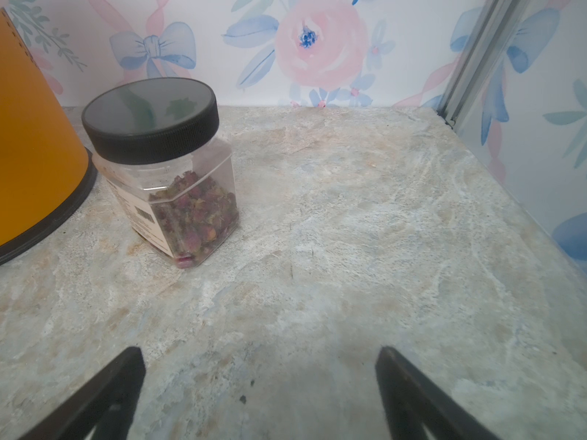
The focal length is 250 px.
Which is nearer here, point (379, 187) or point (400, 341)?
point (400, 341)

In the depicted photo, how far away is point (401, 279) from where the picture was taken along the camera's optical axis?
0.221 meters

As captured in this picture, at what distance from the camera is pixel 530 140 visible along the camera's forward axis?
0.326 meters

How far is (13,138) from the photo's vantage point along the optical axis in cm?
18.6

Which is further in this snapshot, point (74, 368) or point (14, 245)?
point (14, 245)

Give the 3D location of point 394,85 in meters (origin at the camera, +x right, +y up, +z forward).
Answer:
(0.155, 0.197, 0.412)

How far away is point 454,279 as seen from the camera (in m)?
0.226

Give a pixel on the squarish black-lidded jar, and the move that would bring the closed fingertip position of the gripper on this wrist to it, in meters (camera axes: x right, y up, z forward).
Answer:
(169, 171), offset (-0.066, 0.079, 0.051)

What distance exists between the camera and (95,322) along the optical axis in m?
0.171

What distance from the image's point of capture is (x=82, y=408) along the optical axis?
59mm

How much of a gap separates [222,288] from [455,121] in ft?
1.433

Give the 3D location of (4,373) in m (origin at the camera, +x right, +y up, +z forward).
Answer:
(-0.197, -0.098, 0.144)

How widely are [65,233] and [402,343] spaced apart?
317mm

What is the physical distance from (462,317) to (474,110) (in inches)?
12.95

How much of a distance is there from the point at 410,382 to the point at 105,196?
12.67 inches

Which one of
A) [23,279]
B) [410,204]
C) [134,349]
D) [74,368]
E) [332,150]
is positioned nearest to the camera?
[134,349]

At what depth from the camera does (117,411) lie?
0.240ft

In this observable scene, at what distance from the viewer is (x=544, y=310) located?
215 mm
